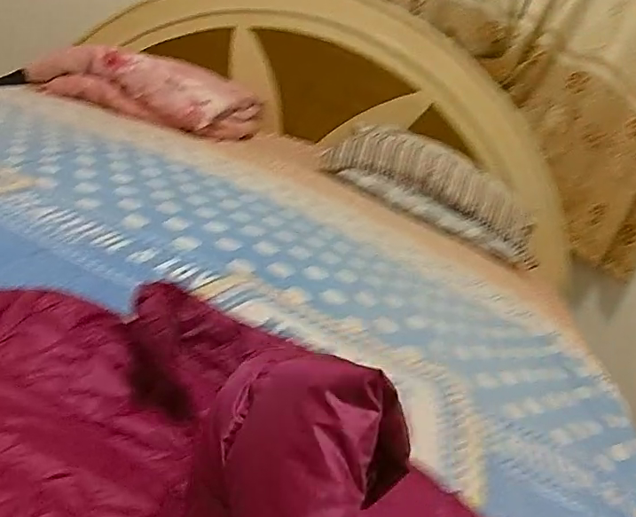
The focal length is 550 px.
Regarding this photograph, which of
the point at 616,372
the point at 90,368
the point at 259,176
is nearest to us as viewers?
the point at 90,368

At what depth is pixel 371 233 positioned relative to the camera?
997 millimetres

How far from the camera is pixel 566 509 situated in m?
0.431

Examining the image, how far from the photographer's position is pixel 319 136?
1.594 metres

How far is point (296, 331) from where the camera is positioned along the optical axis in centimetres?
54.1

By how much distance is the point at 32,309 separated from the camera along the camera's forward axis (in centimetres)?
34.1

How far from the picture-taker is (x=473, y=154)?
1517 mm

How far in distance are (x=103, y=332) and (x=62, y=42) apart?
1.709m

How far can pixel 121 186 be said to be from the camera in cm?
72.5

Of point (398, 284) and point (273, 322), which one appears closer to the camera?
point (273, 322)

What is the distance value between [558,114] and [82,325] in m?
1.499

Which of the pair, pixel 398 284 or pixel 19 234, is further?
pixel 398 284

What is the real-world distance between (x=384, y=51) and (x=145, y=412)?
1.402 m

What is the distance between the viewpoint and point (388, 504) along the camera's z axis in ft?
1.044

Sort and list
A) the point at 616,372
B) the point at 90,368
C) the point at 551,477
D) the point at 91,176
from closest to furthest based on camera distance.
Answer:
the point at 90,368 < the point at 551,477 < the point at 91,176 < the point at 616,372

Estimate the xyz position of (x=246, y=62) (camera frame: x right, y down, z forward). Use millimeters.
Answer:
(-203, -598, 1566)

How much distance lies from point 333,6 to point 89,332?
1397mm

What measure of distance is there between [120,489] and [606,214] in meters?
1.574

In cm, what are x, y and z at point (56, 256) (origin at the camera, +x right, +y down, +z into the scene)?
(-24.8, -1.1, 48.4)

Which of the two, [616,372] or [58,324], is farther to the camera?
[616,372]

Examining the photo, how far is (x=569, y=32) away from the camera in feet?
4.594

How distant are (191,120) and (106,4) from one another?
83.4 cm

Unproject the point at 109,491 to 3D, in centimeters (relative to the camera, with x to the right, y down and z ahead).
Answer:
(-10.5, 11.4, 24.2)
